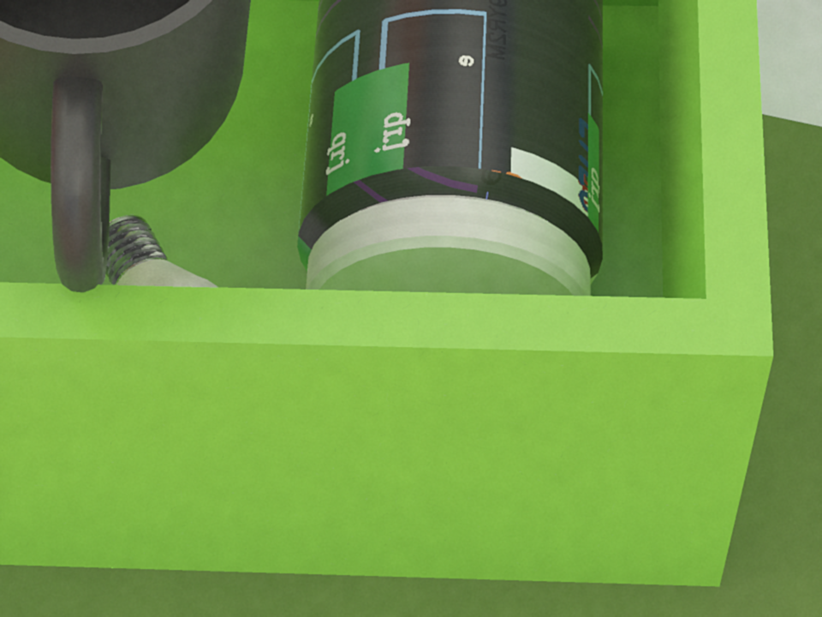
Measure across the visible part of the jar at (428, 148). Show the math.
Physical span ≈ 7.7 cm
Edge pixels: (306, 148), (602, 148)
Span in pixels = 602 − 306 = 296 px
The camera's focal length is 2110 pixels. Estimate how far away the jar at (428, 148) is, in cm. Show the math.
Distance = focal length × physical span / span in pixels = 2110 × 7.7 / 296 = 54.9 cm
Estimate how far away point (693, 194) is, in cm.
48.4
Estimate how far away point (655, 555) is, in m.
0.526
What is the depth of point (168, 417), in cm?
47.4
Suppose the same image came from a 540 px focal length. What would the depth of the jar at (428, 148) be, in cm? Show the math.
Distance = focal length × physical span / span in pixels = 540 × 7.7 / 296 = 14.0 cm
